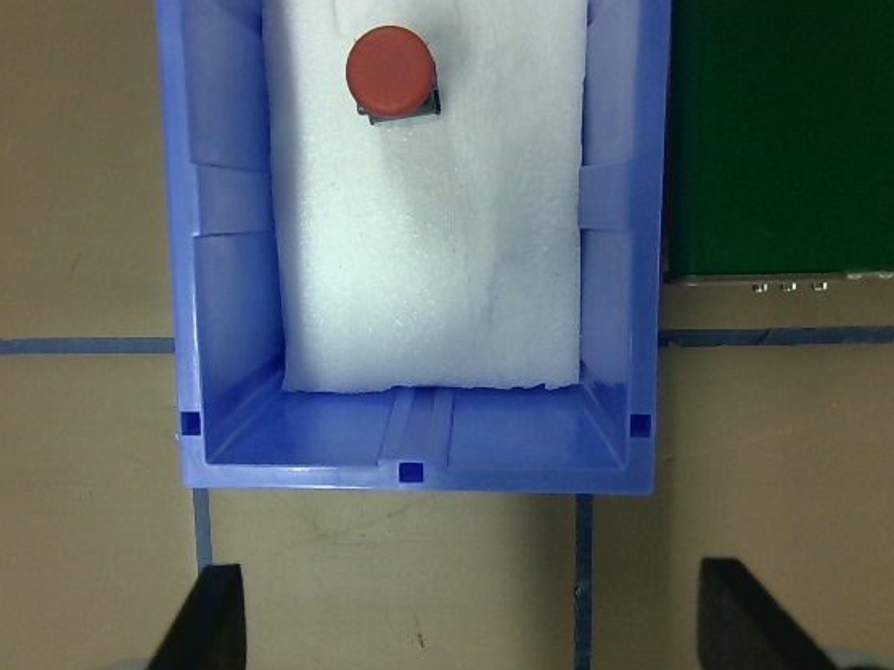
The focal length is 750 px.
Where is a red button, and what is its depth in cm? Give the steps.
Pixel: (391, 69)
Edge pixels: (369, 31), (410, 113)
Span in pixels = √((410 − 369)² + (113 − 31)²) = 92 px
Actual span ≈ 3.9 cm
Distance from the camera = focal length × actual span / span in pixels = 750 × 3.9 / 92 = 31.8 cm
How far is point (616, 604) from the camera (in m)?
0.462
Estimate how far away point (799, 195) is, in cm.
35.3
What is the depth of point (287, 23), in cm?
39.9
